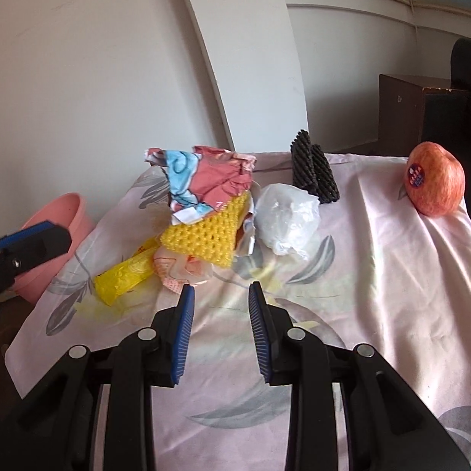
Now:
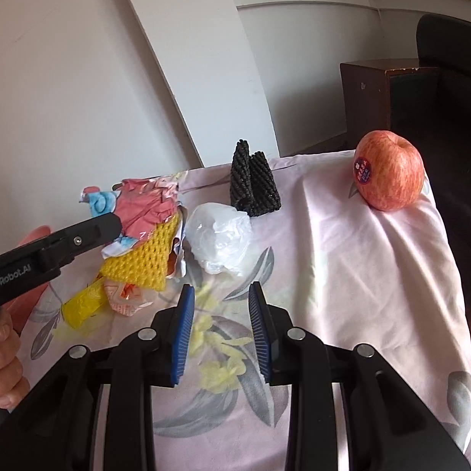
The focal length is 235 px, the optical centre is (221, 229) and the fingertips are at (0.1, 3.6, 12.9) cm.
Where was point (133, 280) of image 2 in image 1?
[199, 253]
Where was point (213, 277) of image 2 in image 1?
[274, 259]
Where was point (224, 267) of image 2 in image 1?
[292, 248]
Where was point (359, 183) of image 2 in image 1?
[410, 187]
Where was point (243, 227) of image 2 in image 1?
[315, 211]
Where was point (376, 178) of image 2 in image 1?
[428, 184]
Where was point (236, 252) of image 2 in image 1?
[305, 235]
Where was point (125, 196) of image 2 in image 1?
[207, 160]
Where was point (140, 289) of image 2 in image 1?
[201, 264]
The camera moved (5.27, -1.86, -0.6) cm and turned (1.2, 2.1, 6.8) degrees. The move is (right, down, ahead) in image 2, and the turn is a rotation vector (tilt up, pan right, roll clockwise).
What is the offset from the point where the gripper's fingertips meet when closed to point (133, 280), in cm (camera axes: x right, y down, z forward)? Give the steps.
In image 1: (199, 253)
Lens distortion: too large to triangulate
Estimated depth ~ 18.5 cm
Right of the camera ~ -7.4 cm
Down from the camera ~ 4.3 cm
Offset = (right, down, depth) - fingertips = (-7.4, 4.3, 18.5) - (0.1, 3.6, 12.9) = (-7.5, 0.7, 5.6) cm
Between the fingers? no
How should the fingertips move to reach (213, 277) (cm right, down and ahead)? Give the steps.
In image 1: (274, 259)
Lens distortion: small
With the camera's turn undone = (274, 259) rotated by (-1.2, -2.1, -6.8) degrees = (269, 258)
Shift in x = 269 - 213 = 56 px
Pixels from centre = 269 - 221 = 48 px
Depth = (focal length * move right - pixels from centre * move ahead) / shift = (235 * 5.27 - 48 * (-0.6)) / 56 = (1238.45 - (-28.8)) / 56 = 1267.25 / 56 = 22.6 cm
Right of the camera = (x - centre x) * depth / focal length = (213 - 221) * 22.6 / 235 = -0.8 cm
Down from the camera = (y - centre y) * depth / focal length = (277 - 229) * 22.6 / 235 = 4.6 cm
Offset = (right, down, depth) - fingertips = (-0.8, 4.6, 22.6) - (0.1, 3.6, 12.9) = (-0.9, 1.0, 9.7) cm
Between the fingers? no
